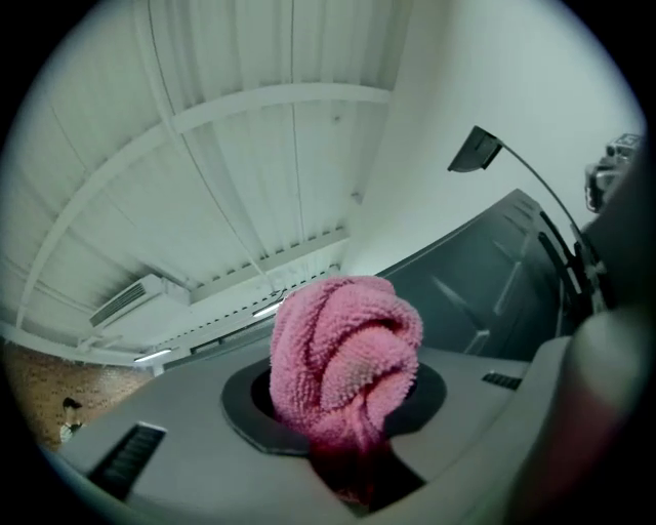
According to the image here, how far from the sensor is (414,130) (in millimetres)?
804

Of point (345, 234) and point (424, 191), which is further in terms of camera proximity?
point (345, 234)

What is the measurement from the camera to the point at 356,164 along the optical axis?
142.7 cm

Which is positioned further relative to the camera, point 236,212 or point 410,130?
point 236,212

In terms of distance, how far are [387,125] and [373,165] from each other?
40.1 centimetres

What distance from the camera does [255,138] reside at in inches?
32.36

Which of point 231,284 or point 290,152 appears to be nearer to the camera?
point 290,152

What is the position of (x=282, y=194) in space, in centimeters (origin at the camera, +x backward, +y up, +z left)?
(-131.6, 61.1, 42.1)

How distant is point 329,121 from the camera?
3.111ft

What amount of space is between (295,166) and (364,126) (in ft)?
2.352

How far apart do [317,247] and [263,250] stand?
0.736 m

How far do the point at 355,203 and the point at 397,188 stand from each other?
2.347 feet

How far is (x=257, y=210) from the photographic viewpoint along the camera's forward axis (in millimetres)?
1319

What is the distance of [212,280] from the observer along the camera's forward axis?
1.712m

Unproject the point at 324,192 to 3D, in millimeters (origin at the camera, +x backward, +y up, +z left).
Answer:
(-1550, 728, 43)

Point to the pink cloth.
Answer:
(343, 364)

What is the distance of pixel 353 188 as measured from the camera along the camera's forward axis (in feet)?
5.565

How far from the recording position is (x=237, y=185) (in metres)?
1.021
